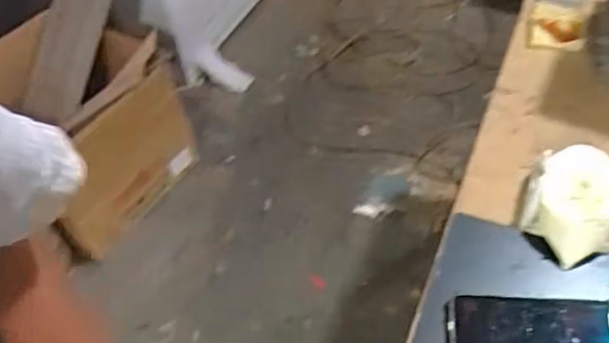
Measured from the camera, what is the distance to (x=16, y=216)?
0.343 metres

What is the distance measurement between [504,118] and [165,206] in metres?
1.179

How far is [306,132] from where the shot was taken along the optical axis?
6.363 feet

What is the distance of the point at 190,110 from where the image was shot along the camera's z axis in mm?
2061

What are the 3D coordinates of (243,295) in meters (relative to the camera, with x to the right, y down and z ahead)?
(-0.152, 0.317, 1.571)

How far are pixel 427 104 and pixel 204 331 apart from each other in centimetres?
94.0

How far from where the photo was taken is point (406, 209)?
1.676m

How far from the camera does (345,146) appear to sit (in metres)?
1.866

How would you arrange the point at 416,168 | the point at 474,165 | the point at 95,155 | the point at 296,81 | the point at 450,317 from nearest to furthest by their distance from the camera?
the point at 450,317, the point at 474,165, the point at 95,155, the point at 416,168, the point at 296,81

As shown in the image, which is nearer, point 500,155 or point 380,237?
point 500,155

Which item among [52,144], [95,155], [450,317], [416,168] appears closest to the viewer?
[52,144]

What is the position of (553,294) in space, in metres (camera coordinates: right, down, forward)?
(0.255, 0.125, 0.590)

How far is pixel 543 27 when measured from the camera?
0.893 meters

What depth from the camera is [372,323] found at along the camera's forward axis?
1.469 meters

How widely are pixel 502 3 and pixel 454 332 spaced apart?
174.5 cm

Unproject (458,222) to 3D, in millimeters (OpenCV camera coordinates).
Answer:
(174, 57, 670)

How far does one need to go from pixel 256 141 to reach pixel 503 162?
1313mm

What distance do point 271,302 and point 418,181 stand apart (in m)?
0.545

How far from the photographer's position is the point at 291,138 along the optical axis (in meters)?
1.948

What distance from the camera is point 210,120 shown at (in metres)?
2.029

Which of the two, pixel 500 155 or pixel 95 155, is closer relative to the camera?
pixel 500 155

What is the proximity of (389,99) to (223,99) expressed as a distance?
54.3 cm

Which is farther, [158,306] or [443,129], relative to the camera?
[443,129]
